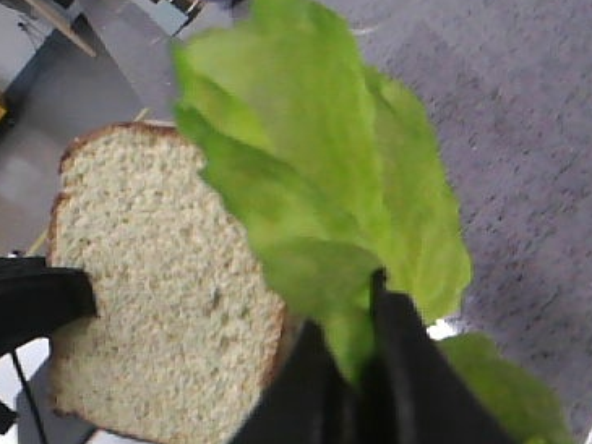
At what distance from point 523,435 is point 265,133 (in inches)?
3.08

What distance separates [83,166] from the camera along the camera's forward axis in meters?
0.32

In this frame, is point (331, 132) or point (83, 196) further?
point (83, 196)

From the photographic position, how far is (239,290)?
30.1cm

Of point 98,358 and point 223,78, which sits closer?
point 223,78

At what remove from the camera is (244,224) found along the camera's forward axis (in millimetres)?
105

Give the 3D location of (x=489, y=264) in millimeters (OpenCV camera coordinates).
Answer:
(102, 23, 422)

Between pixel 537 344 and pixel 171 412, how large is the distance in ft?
0.55

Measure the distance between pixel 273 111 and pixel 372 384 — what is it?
0.123 feet

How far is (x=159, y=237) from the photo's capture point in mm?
310

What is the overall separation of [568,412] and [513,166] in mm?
151

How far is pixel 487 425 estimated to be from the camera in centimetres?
8.1

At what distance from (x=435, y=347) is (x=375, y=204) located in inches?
1.14

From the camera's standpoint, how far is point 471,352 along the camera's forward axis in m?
0.16

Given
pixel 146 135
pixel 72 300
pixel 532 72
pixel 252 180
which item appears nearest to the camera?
pixel 252 180

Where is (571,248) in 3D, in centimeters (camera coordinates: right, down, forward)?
(13.4, 1.3, 38.6)

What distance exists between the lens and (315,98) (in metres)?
0.11

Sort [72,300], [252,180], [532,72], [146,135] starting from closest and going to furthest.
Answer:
1. [252,180]
2. [146,135]
3. [72,300]
4. [532,72]

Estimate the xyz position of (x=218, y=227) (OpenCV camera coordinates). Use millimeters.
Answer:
(-29, 2, 298)

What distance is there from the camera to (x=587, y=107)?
42.6cm

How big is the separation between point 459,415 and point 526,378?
0.268 ft

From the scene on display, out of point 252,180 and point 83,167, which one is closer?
point 252,180

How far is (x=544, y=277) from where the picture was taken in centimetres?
39.0
